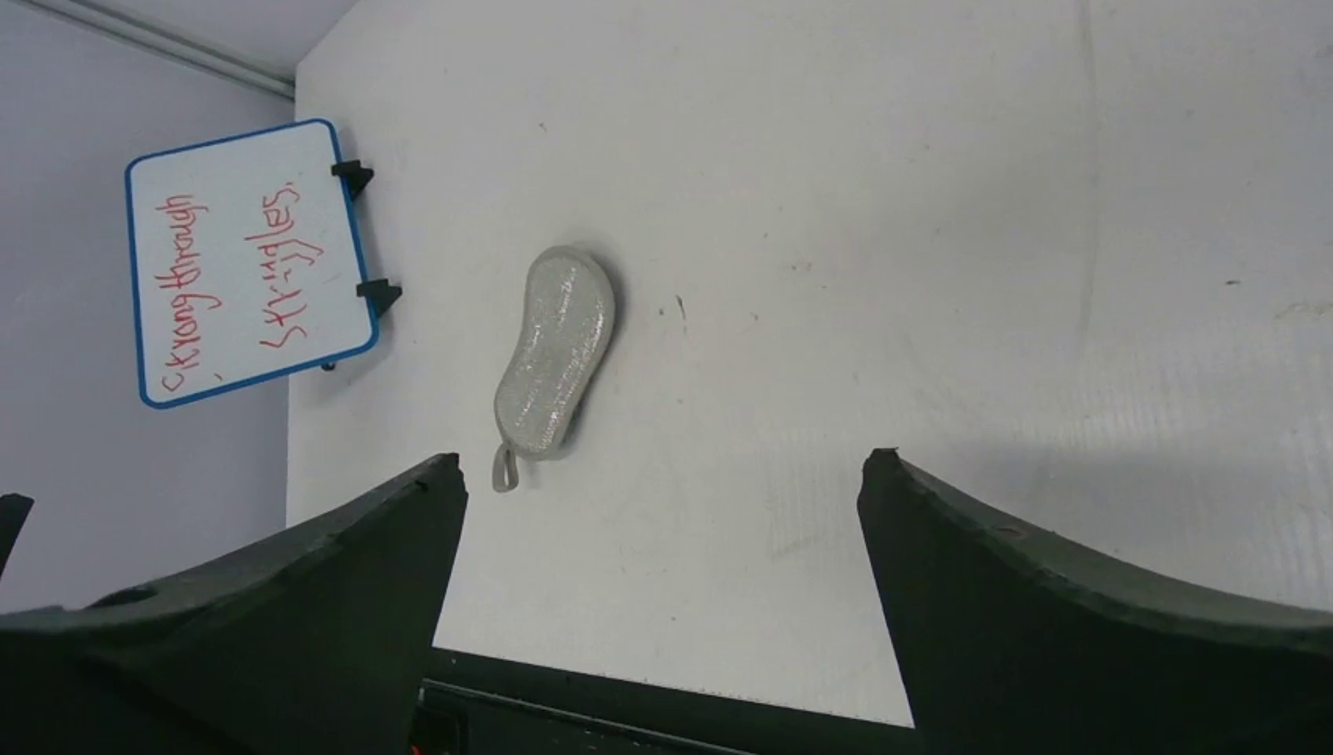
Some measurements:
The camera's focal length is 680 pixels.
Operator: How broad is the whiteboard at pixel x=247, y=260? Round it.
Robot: That'd be about 21cm.
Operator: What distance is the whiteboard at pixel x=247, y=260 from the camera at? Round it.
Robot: 66cm, roughly.
